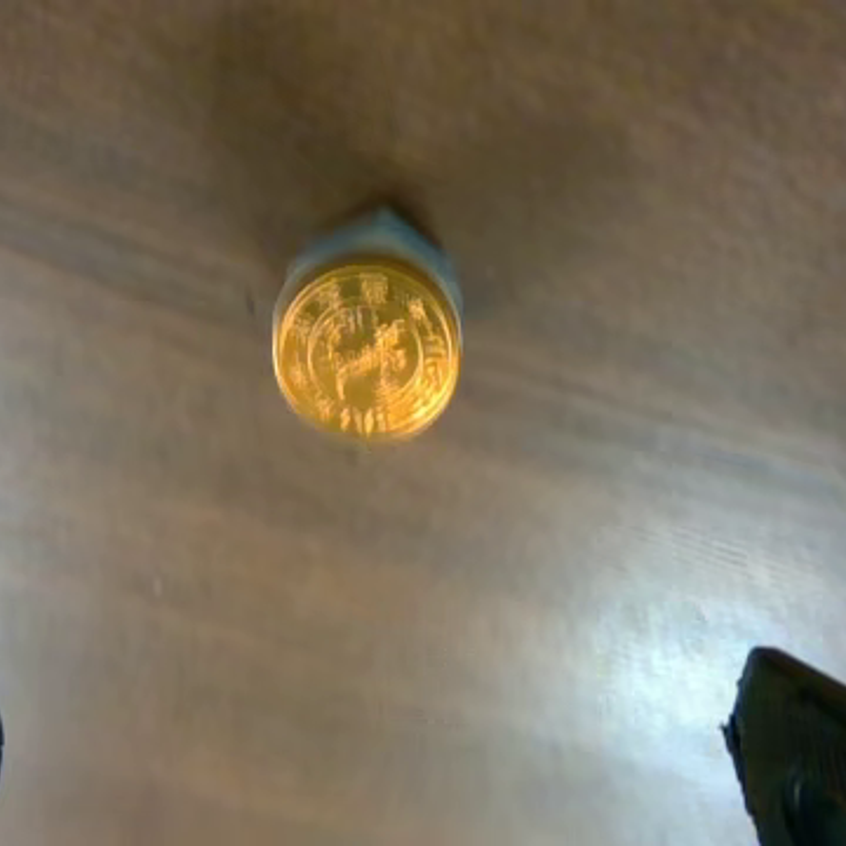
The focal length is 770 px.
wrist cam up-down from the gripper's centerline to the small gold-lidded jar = Up 0.026 m.
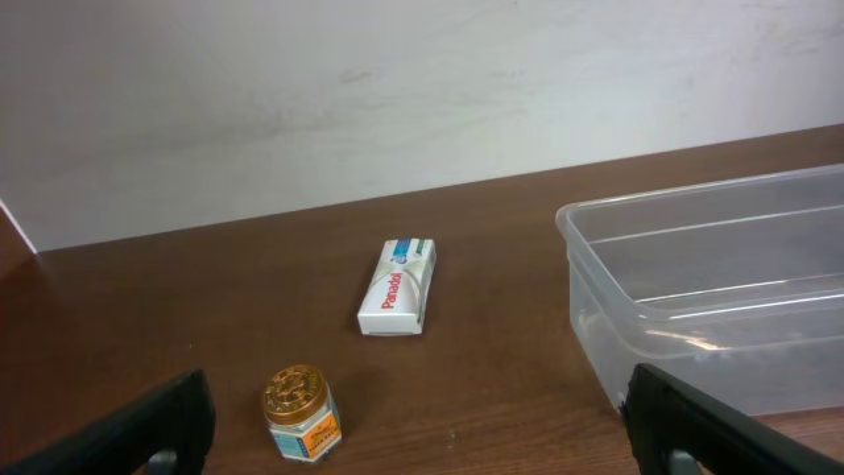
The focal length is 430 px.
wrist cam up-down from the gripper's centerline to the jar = Down 0.127 m.
